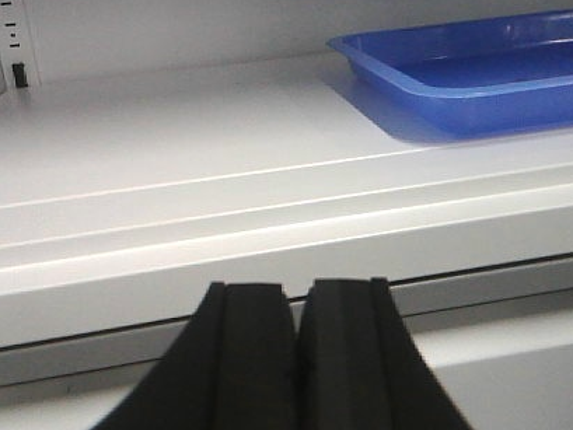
At what distance from the camera does the surface at <208, 83> appear?

about 60.8 cm

Say the depth of the surface at <79, 56>.

about 66.7 cm

Is the camera closer to the surface at <175, 157> than to the surface at <479, 359>? Reply YES or NO.

NO

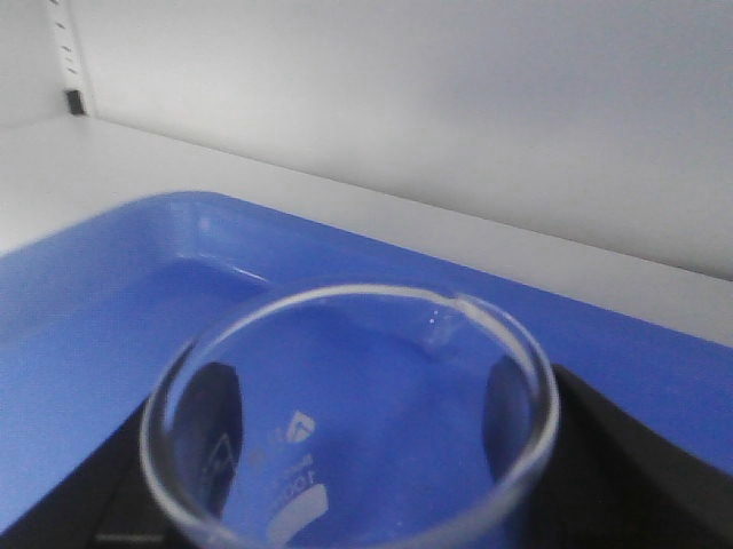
At what distance from the camera does the surface at <525, 343> appear?

about 10.3 cm

Say the depth of the surface at <86, 407>.

about 21.9 cm

Is the camera closer to the surface at <522, 511> than to the surface at <423, 383>? Reply YES or NO.

YES

